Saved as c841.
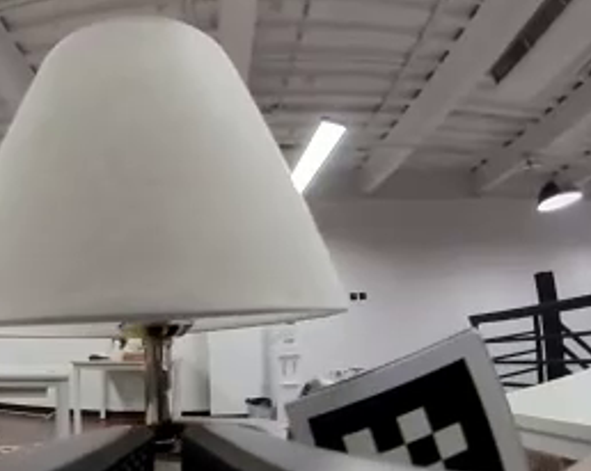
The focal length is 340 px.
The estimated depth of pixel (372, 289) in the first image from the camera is 3.91m.
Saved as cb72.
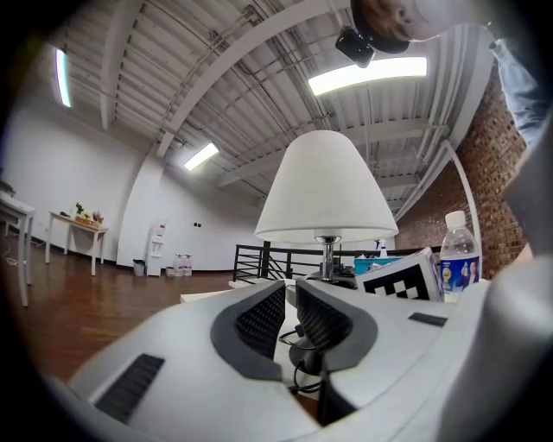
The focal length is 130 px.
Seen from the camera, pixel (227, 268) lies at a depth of 3.46m.
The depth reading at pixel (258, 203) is 4.65m.
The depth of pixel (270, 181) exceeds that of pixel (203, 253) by 0.67m.
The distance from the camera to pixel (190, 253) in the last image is 2.62m.
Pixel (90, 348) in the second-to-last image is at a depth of 2.94m.
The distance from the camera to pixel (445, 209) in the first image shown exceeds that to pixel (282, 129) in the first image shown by 1.17m.
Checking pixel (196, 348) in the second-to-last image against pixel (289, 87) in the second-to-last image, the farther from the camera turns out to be pixel (196, 348) in the second-to-last image.
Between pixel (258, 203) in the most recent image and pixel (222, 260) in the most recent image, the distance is 2.31m.
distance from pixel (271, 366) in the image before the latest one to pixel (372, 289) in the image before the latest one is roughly 1.38m
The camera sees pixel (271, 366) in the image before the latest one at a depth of 3.32m.
